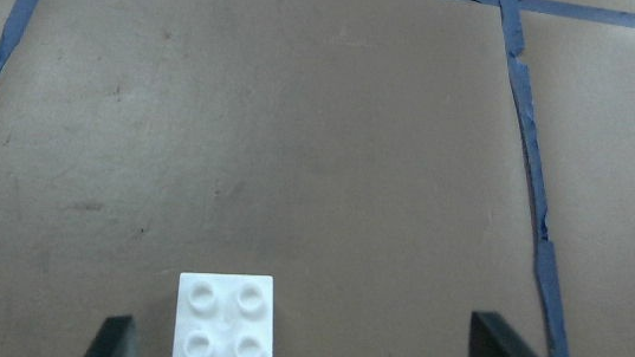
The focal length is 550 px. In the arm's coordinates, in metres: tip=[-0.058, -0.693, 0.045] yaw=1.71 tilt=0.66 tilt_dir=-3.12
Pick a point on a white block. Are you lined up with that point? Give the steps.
White block: at (224, 319)
Going straight down, the gripper lands at: (284, 355)
Gap right in the image ≈ -0.022 m
Gap up in the image ≈ 0.008 m
Image right, in the arm's axes = (cos(yaw), sin(yaw)) = (cos(1.71), sin(1.71)) = (-0.139, 0.990)
Image up, in the arm's axes = (-sin(yaw), cos(yaw)) = (-0.990, -0.139)
Move = gap right * image right + gap up * image up = -0.022 * (-0.139, 0.990) + 0.008 * (-0.990, -0.139) = (-0.005, -0.023) m
New position = tip + move = (-0.058, -0.693) + (-0.005, -0.023) = (-0.063, -0.716) m
Length of the move = sqrt((-0.005)^2 + (-0.023)^2) = 0.024 m
Lined up (within 0.02 m)? 0.024 >= 0.02, so no
